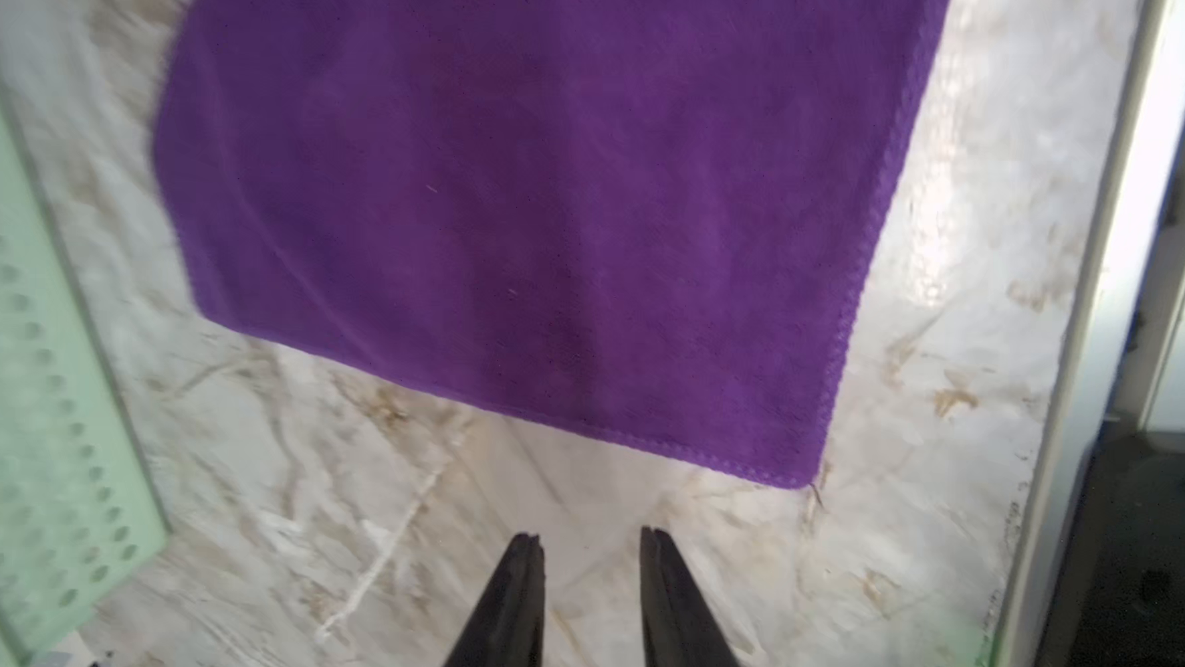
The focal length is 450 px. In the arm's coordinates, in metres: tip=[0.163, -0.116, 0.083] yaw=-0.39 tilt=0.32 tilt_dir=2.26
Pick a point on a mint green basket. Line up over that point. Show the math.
Mint green basket: at (74, 532)
Where the gripper would land: (653, 379)
Gap right in the image ≈ -0.317 m
Gap up in the image ≈ -0.118 m
Image right, in the arm's axes = (cos(yaw), sin(yaw)) = (cos(-0.39), sin(-0.39)) = (0.925, -0.380)
Image up, in the arm's axes = (-sin(yaw), cos(yaw)) = (0.380, 0.925)
Move = gap right · image right + gap up · image up = -0.317 · (0.925, -0.380) + (-0.118) · (0.380, 0.925) = (-0.338, 0.011) m
Target = tip + move = (0.163, -0.116) + (-0.338, 0.011) = (-0.175, -0.105) m
Length of the move = √((-0.338)² + 0.011²) = 0.338 m
Lined up before moving (within 0.02 m)? 0.338 ≥ 0.02, so no
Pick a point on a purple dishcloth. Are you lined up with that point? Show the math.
Purple dishcloth: at (537, 118)
Where the gripper would land: (653, 379)
Gap right in the image ≈ -0.037 m
Gap up in the image ≈ 0.083 m
Image right, in the arm's axes = (cos(yaw), sin(yaw)) = (cos(-0.39), sin(-0.39)) = (0.925, -0.380)
Image up, in the arm's axes = (-sin(yaw), cos(yaw)) = (0.380, 0.925)
Move = gap right · image right + gap up · image up = -0.037 · (0.925, -0.380) + 0.083 · (0.380, 0.925) = (-0.003, 0.091) m
Target = tip + move = (0.163, -0.116) + (-0.003, 0.091) = (0.160, -0.025) m
Length of the move = √((-0.003)² + 0.091²) = 0.091 m
Lined up (within 0.02 m)? 0.091 ≥ 0.02, so no
